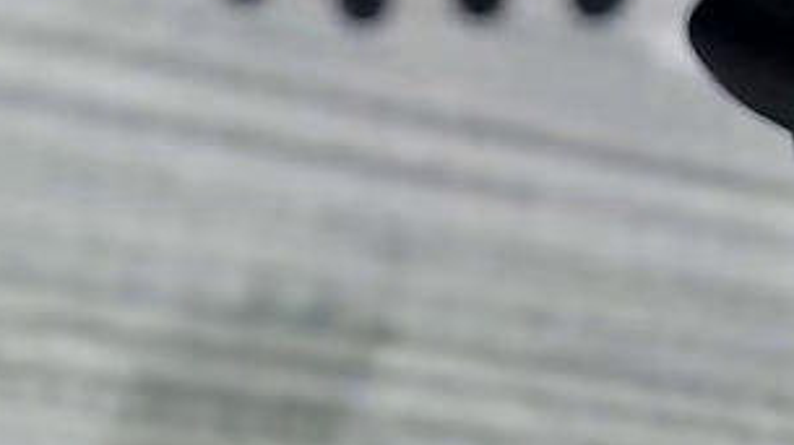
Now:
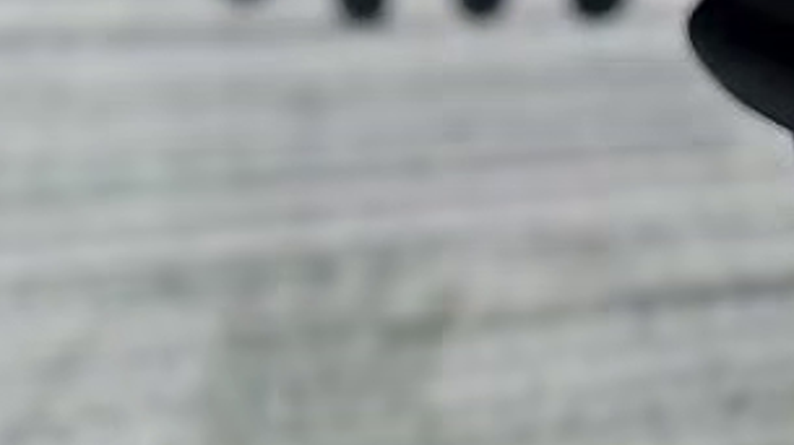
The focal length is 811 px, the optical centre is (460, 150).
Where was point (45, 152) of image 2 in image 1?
[148, 246]
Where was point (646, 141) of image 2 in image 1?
[720, 383]
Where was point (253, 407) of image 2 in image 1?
out of view
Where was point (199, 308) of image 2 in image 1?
out of view
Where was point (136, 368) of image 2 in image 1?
out of view
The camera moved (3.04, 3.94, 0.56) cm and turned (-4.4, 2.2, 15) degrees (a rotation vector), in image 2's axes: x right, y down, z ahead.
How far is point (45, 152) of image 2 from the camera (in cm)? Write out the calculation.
Same point in image 1: (148, 246)
Lens distortion: small
With the camera's turn undone = (148, 246) rotated by (4.4, -2.2, -15) degrees = (143, 267)
Parallax in y = 267 - 152 = 115 px
Pixels from centre = 267 - 150 = 117 px
Depth = (focal length * move down - pixels from centre * move ahead) / parallax = (811 * 3.94 - 117 * 0.56) / 115 = (3195.34 - 65.52) / 115 = 3129.82 / 115 = 27.2 cm
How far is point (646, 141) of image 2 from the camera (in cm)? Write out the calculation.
Same point in image 1: (720, 383)
Lens distortion: small
With the camera's turn undone = (720, 383) rotated by (4.4, -2.2, -15) degrees = (724, 247)
Parallax in y = 247 - 141 = 106 px
Pixels from centre = 247 - 150 = 97 px
Depth = (focal length * move down - pixels from centre * move ahead) / parallax = (811 * 3.94 - 97 * 0.56) / 106 = (3195.34 - 54.32) / 106 = 3141.02 / 106 = 29.6 cm
